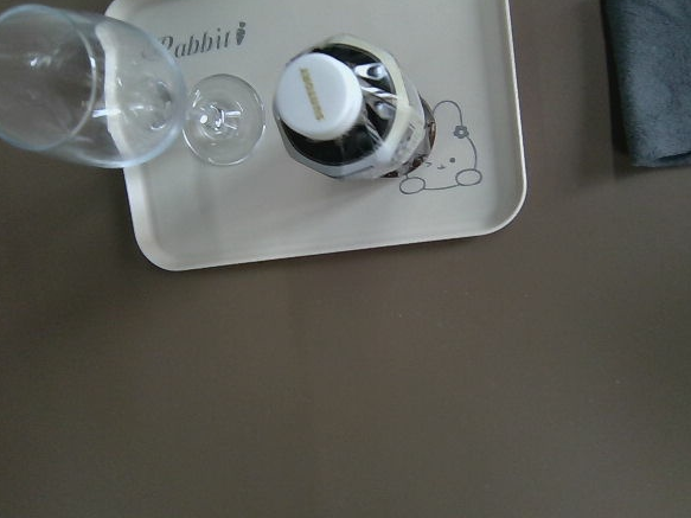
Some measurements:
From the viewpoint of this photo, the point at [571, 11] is thirty-seven centimetres away.
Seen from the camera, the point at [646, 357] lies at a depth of thirty-nine centimetres.
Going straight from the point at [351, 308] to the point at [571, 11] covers twenty-six centimetres.
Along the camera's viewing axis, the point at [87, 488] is fifty-one centimetres out.
